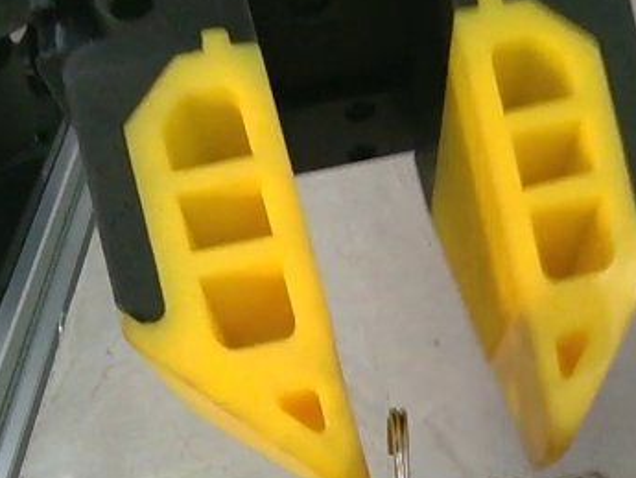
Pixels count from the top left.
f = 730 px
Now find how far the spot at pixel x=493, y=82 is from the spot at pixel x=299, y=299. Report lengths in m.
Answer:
0.040 metres
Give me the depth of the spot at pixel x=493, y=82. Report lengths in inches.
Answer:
3.9 inches
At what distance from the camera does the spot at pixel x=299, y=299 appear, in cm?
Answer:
9.4 centimetres
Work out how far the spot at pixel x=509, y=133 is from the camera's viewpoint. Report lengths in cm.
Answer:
9.6 centimetres
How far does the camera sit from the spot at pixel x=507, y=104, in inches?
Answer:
4.2 inches
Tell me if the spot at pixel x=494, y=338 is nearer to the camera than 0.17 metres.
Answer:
Yes
